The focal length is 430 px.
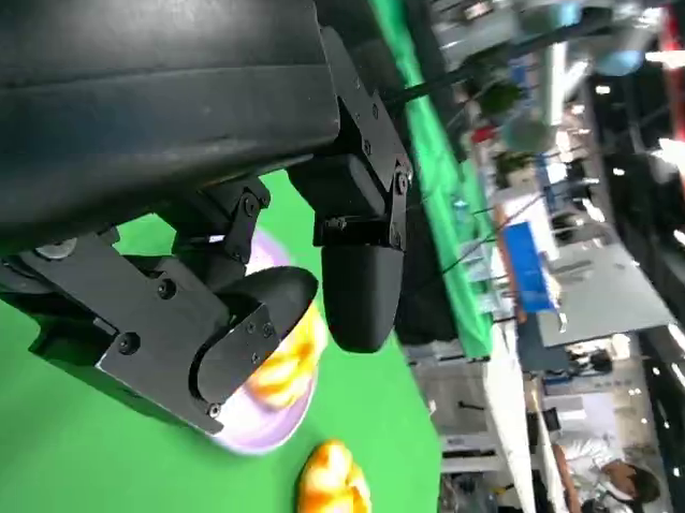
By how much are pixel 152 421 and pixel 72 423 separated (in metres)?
0.054

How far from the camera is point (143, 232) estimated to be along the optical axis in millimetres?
316

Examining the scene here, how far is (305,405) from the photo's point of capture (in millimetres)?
414

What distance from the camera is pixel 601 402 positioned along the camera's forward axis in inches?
128.86

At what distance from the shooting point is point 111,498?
245 mm

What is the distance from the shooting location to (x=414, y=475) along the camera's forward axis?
2.121 feet

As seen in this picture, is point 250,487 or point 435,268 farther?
point 435,268

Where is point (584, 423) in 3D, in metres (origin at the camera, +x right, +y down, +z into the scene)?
(1.947, 1.350, 3.336)

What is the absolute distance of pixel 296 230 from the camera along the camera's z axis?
517mm

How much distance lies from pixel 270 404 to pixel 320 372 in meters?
0.110

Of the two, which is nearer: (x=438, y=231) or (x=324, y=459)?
(x=324, y=459)

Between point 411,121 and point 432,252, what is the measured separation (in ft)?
1.105

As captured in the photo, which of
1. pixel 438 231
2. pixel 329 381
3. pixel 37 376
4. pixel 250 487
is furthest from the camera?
pixel 438 231

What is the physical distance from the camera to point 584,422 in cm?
333.5

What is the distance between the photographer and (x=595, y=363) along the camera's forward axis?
11.054 ft

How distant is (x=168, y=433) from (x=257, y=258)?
0.595 ft

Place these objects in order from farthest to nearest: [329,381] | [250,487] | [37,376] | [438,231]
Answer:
1. [438,231]
2. [329,381]
3. [250,487]
4. [37,376]

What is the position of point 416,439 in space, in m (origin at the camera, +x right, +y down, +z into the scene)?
(0.120, 0.300, 0.685)

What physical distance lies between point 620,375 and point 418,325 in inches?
118.45

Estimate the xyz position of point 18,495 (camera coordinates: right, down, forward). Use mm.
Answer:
(-159, 118, 208)

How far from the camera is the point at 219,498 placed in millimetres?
313

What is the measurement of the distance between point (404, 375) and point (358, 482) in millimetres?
293

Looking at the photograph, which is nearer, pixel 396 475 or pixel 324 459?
pixel 324 459
